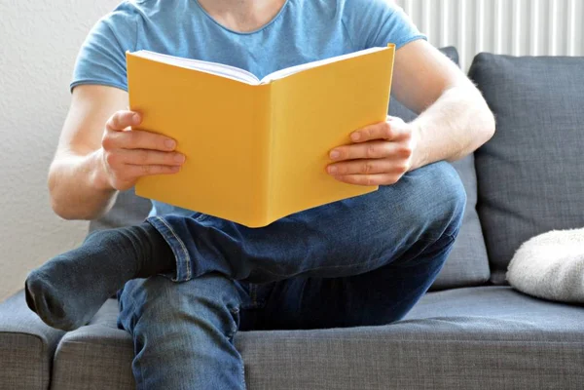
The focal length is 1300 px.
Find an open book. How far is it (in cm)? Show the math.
Position in the image: (257, 129)
Endpoints: (140, 129), (383, 117)
Span in the image = sqrt((383 - 140)**2 + (129 - 117)**2) = 243 px
Physical span ~ 34.1 cm
Depth = focal length * physical span / span in the image = 1300 * 34.1 / 243 = 182.4 cm
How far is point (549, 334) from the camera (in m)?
2.053
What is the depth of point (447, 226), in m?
2.054
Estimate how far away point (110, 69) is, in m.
2.220
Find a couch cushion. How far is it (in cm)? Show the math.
Position in the image: (471, 232)
Endpoints: (442, 49), (471, 285)
Span in the image = sqrt((471 - 442)**2 + (285 - 49)**2) = 238 px
Physical span ~ 49.4 cm
Depth = focal length * physical span / span in the image = 1300 * 49.4 / 238 = 269.8 cm
